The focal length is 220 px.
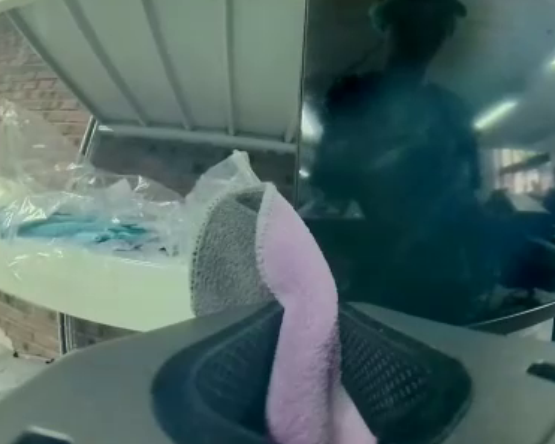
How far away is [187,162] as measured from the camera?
81.5cm

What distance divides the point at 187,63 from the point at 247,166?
369mm

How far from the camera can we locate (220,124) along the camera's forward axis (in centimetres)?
72.8

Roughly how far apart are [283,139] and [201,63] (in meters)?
0.412

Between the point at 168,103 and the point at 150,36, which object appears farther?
the point at 168,103

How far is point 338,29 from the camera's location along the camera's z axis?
0.118 meters

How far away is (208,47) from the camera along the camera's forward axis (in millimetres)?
387

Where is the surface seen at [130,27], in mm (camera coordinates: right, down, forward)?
(-311, -376, 323)

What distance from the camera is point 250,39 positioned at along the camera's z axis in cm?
36.2

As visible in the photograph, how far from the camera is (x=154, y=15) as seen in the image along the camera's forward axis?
30.0 cm

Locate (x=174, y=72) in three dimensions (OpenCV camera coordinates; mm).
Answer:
(-264, -358, 469)

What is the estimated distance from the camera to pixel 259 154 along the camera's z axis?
2.752 ft

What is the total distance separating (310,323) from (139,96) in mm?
755

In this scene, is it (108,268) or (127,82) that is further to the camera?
(127,82)

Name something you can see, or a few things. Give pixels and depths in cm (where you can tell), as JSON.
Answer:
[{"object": "plastic bag", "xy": [72, 196]}, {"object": "cloth", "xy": [305, 368], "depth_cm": 10.3}]

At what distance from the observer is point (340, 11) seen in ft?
0.383

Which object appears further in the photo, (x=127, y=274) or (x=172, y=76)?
(x=172, y=76)

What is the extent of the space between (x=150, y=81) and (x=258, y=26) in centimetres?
35.1
